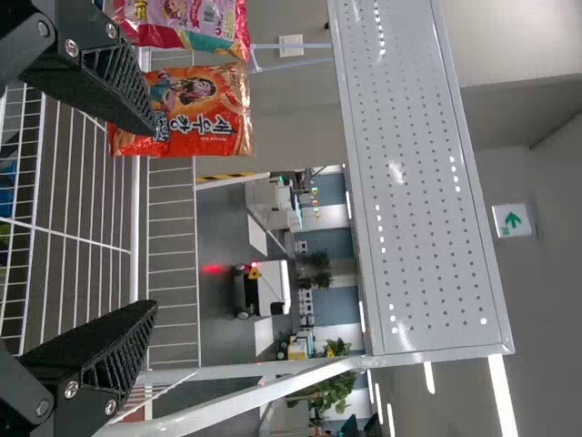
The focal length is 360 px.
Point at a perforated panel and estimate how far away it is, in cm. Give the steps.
Location: (419, 182)
Edge pixels: (349, 189), (477, 172)
Size in the image = √((477 - 349)² + (189 - 172)²) = 129 px
True size ≈ 19.6 cm
Depth = focal length × true size / size in the image = 360 × 19.6 / 129 = 54.7 cm
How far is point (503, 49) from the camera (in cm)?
165.6
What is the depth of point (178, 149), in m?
0.545
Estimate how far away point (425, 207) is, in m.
0.534
